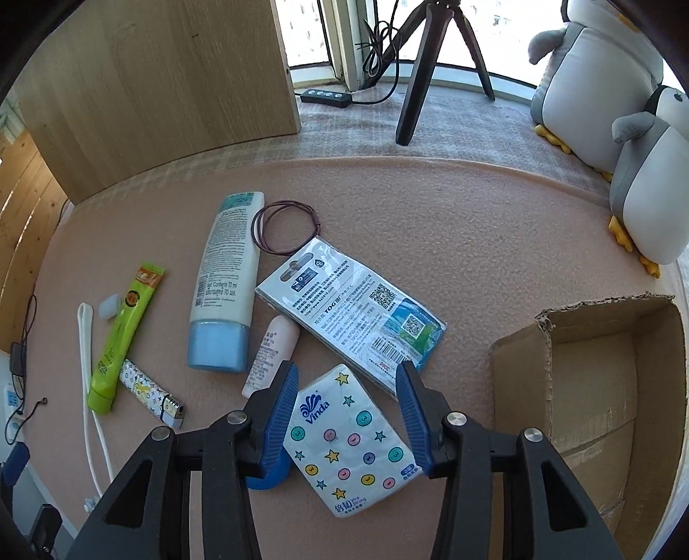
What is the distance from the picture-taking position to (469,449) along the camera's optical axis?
6.2 cm

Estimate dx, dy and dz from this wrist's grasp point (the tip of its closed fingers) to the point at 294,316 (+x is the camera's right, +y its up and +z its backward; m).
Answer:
(-0.031, 0.026, -0.022)

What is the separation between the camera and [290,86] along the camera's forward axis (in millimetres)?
199

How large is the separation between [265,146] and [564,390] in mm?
349

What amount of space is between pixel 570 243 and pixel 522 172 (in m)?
0.08

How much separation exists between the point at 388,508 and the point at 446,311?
132 millimetres

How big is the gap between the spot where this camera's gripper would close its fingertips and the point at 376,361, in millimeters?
20

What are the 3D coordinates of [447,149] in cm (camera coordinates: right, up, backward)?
(9.8, 14.5, -21.5)

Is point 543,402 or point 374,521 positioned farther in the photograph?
point 374,521

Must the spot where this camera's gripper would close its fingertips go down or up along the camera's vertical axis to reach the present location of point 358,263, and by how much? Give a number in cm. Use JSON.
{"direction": "up", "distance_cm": 6.0}

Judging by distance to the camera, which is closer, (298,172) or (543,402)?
(543,402)

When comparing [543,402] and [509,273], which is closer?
[543,402]

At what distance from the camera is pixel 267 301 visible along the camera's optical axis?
0.16 m

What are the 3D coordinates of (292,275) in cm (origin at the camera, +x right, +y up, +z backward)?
(-3.4, 1.5, -16.7)

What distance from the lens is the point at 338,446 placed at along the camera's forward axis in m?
0.12

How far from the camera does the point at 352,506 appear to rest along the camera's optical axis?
0.349ft

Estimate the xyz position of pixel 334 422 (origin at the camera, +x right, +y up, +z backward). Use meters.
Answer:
(-0.005, -0.061, -0.122)

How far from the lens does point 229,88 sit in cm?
19.1

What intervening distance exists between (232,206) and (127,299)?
0.451 ft

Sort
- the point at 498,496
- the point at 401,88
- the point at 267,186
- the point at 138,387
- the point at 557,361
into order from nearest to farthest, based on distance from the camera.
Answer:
the point at 498,496
the point at 557,361
the point at 138,387
the point at 267,186
the point at 401,88

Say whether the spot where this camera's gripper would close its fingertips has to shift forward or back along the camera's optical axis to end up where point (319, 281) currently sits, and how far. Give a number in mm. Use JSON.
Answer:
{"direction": "forward", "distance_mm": 36}

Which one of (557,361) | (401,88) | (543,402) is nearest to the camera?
(543,402)

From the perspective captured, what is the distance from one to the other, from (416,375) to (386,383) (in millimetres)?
34

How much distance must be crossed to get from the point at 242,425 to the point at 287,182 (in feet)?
0.67

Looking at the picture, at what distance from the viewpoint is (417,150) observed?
216 millimetres

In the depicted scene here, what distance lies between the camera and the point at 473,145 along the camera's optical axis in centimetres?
21.5

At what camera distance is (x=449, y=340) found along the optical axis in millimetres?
156
